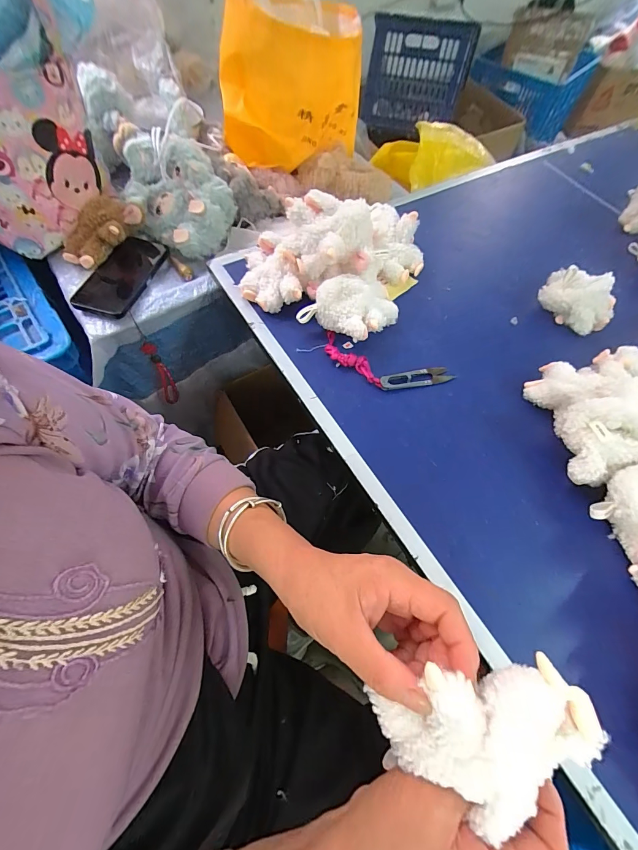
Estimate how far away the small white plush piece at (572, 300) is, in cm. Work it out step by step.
Opposite edges: (537, 300), (616, 300)
Actual size: about 11.7 cm
Apparent size = 616 - 537 = 79 px
Focal length: about 340 px
Depth = focal length * actual size / apparent size = 340 * 11.7 / 79 = 50.4 cm
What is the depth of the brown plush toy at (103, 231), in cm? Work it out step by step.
Opposite edges: (66, 261), (126, 202)
Actual size: about 13.3 cm
Apparent size = sqrt((126 - 66)^2 + (261 - 202)^2) = 84 px
Depth = focal length * actual size / apparent size = 340 * 13.3 / 84 = 53.8 cm
